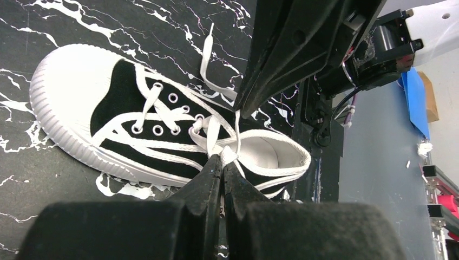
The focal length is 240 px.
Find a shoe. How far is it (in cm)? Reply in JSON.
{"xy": [120, 116], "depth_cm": 17.9}
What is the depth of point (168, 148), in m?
0.186
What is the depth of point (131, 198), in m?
0.207
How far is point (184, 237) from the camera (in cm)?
4.2
